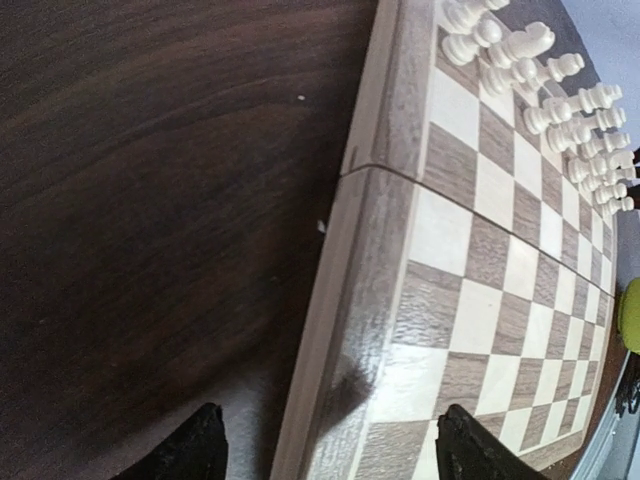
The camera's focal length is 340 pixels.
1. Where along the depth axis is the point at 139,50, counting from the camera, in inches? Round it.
Around 4 inches.
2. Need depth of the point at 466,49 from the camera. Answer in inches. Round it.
Its depth is about 5 inches.
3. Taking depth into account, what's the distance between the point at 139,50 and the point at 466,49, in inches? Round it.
It's about 5 inches.
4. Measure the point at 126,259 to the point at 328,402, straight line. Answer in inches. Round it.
Straight line: 3 inches.
